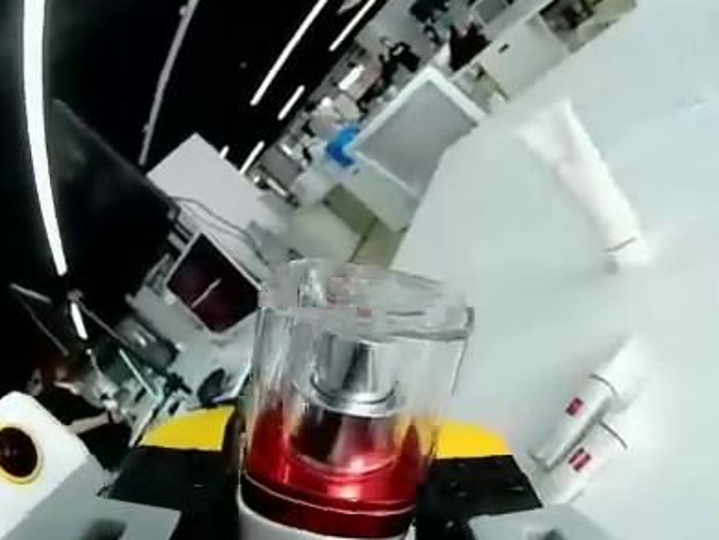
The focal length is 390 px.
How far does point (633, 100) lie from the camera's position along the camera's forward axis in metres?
0.477

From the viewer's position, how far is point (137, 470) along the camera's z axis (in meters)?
0.066

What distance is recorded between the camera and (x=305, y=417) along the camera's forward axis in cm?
7.9

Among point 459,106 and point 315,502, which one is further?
point 459,106

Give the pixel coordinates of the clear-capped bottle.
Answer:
[342,415]

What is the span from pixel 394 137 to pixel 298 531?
4.264 ft

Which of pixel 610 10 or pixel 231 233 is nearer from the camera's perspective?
pixel 610 10

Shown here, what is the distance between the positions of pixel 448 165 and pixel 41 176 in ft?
9.173

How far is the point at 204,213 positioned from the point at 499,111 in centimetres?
417.9

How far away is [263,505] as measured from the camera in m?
0.075

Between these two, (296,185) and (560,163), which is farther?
(296,185)

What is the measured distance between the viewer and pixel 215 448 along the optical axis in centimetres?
8.2

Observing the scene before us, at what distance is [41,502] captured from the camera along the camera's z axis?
0.097 meters

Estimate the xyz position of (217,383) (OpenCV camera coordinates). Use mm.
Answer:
(-304, 253, 789)

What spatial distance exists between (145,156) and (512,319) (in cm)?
477.8

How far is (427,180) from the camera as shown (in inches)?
54.88

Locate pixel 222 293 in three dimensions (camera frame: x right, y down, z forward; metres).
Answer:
(-0.329, 0.060, 0.906)

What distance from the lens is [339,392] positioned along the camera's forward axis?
0.254ft
